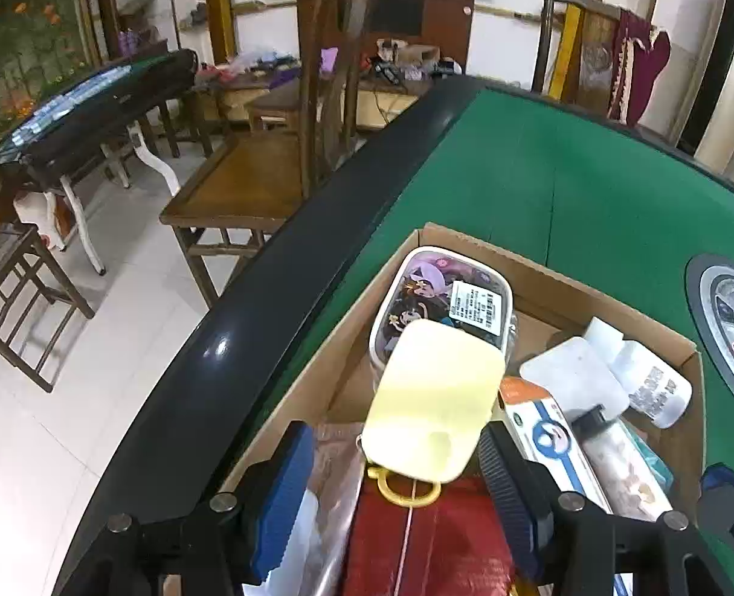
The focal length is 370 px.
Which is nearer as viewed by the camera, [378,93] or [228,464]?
[228,464]

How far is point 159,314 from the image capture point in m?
1.239

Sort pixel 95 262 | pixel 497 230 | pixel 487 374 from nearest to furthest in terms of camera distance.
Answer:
pixel 487 374
pixel 497 230
pixel 95 262

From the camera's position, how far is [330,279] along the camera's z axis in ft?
0.834

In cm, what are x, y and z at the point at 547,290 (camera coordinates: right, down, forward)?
(11.0, -0.6, 20.9)

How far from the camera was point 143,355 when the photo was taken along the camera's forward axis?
1127mm

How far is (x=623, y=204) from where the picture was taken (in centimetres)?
33.1

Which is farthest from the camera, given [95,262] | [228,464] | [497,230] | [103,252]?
[103,252]

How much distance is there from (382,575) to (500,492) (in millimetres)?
72

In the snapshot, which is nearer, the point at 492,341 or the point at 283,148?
the point at 492,341

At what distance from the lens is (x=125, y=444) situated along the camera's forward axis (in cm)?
17.8

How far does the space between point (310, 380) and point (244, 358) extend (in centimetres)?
6.6

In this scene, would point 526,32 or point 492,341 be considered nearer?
point 492,341

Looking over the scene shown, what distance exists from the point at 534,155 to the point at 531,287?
0.843 feet

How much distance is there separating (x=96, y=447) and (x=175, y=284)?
2.252 ft

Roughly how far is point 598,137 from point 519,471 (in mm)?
566

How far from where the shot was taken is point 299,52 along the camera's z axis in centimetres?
209.3

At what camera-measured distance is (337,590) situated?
0.113 metres

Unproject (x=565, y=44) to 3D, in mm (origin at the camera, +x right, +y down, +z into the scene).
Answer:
(989, -1373, 1407)

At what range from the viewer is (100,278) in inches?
54.90

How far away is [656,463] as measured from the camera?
13.8 cm

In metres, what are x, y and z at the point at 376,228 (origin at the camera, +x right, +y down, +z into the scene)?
(0.007, -0.055, 0.291)

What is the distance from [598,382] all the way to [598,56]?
45.04 inches
